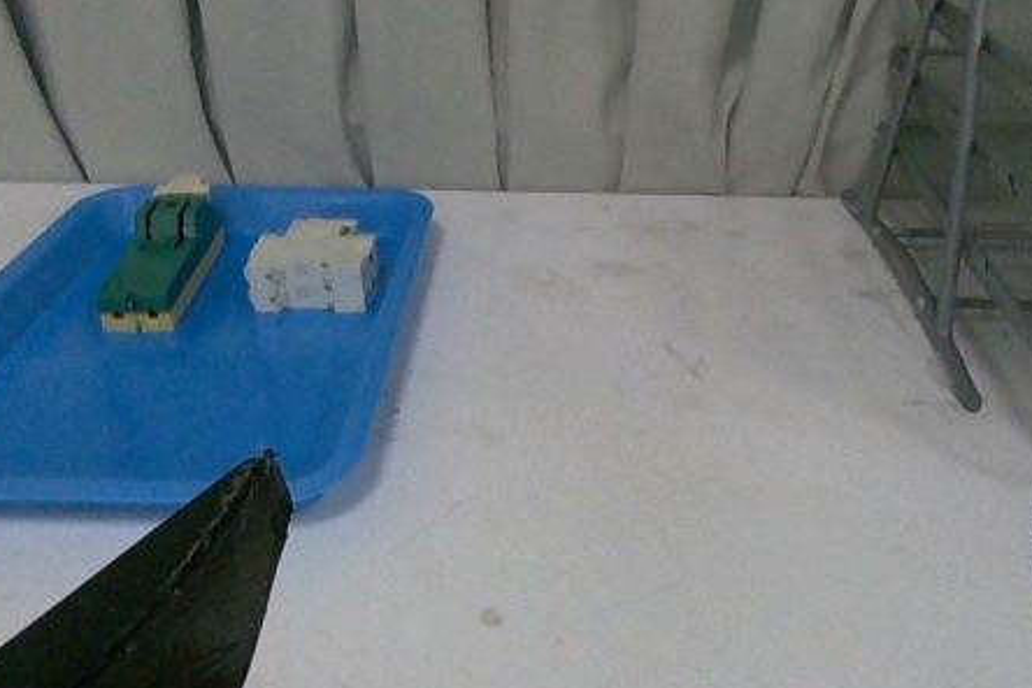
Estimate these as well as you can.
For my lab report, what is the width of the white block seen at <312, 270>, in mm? 80 millimetres
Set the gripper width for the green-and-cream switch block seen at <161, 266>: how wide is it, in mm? 52 millimetres
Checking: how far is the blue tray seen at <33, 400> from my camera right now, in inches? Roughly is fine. 20 inches
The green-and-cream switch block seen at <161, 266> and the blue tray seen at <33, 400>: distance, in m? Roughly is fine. 0.11 metres
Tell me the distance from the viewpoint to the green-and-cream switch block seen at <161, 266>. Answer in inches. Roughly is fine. 23 inches
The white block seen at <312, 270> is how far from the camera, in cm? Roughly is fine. 58 centimetres
